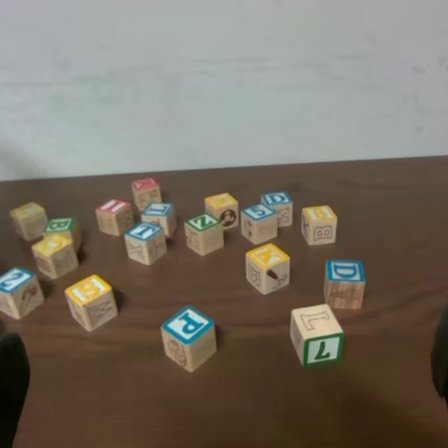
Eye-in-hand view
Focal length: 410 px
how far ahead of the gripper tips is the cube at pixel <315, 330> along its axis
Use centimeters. About 16.0 cm
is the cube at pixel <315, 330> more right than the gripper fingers Yes
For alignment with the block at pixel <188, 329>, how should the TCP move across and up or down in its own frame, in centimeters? 3.0 cm left and 12.2 cm down
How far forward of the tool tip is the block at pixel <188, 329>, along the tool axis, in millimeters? About 164 mm
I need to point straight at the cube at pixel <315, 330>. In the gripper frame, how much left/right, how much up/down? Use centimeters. 6.2 cm right and 12.0 cm down
